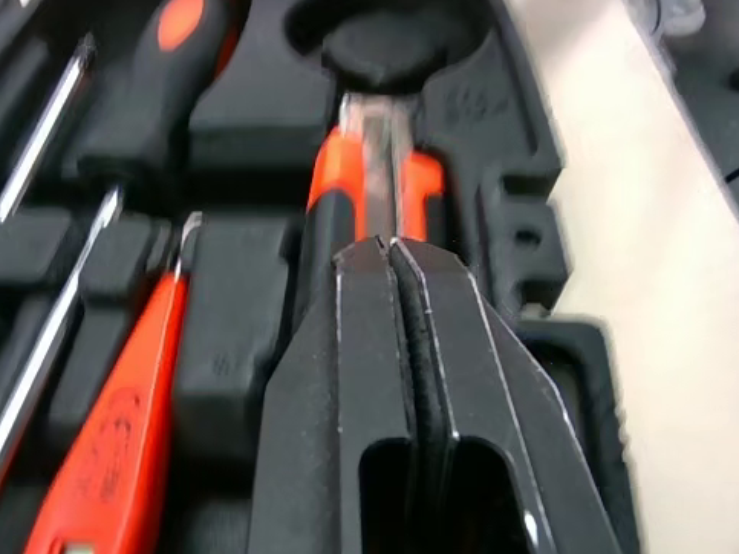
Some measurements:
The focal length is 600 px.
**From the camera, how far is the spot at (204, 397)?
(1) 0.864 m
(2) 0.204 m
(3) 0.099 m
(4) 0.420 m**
3

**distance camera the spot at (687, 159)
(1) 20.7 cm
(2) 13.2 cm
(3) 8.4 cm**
1

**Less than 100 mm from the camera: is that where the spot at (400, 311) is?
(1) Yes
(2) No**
1

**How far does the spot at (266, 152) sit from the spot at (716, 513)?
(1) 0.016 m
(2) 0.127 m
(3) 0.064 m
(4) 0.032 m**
2

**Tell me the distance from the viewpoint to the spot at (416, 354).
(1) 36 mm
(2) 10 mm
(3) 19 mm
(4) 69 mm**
4

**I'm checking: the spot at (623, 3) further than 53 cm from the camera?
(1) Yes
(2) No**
2

